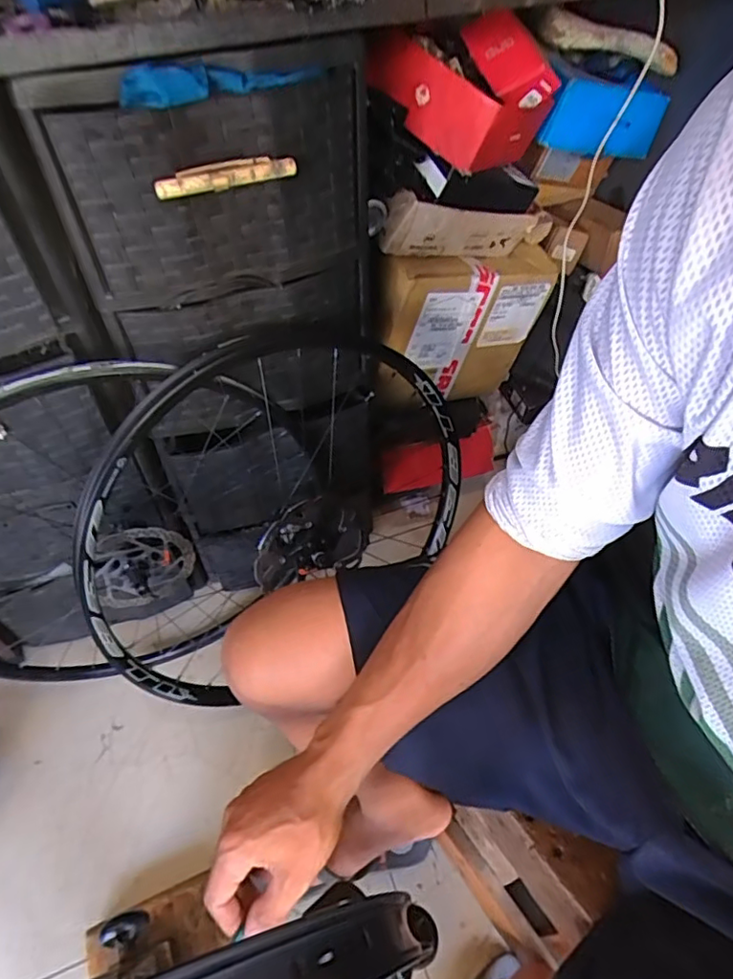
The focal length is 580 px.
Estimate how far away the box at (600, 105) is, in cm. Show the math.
Opposite edges: (553, 105), (658, 130)
Real size ≈ 16.5 cm
Size in the image = √((658 − 553)² + (130 − 105)²) = 108 px
Depth = focal length × real size ÷ size in the image = 580 × 16.5 ÷ 108 = 88.6 cm
